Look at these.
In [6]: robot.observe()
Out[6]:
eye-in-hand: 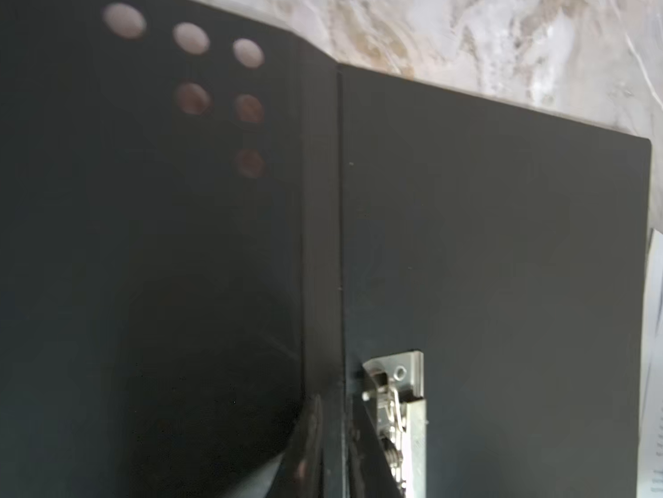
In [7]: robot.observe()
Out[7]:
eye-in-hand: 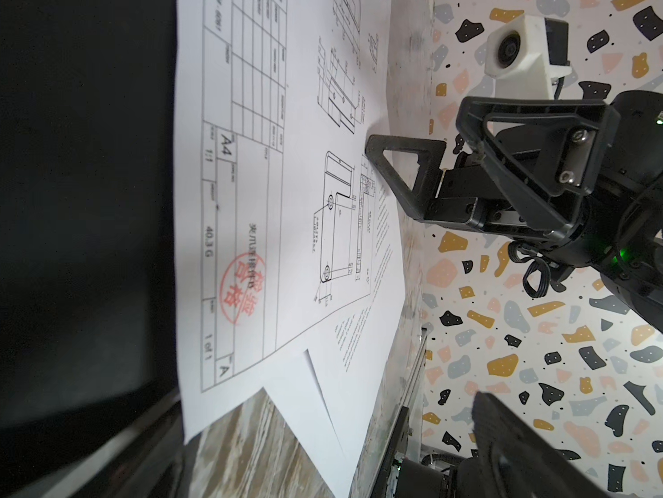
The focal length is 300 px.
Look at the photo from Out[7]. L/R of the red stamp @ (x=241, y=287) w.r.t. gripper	left
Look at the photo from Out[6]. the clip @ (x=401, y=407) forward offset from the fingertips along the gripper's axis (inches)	0.5
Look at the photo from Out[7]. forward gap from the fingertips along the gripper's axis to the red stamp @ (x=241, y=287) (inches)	1.4
